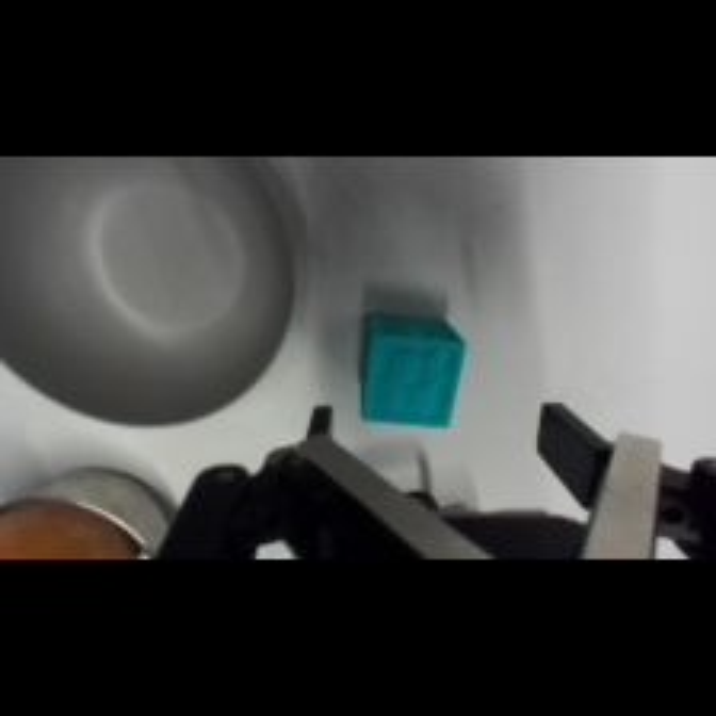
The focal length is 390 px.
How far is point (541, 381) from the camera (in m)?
0.280
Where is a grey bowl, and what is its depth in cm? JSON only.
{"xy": [135, 292], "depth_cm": 25.3}
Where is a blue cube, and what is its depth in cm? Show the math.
Position in the image: (410, 365)
Edge pixels: (367, 367), (459, 376)
Apparent span = √((459 − 367)² + (376 − 367)²) = 92 px
Real span ≈ 5.3 cm
Depth = focal length × real span ÷ apparent span = 390 × 5.3 ÷ 92 = 22.5 cm
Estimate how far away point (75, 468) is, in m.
0.298
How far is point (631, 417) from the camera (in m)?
0.288
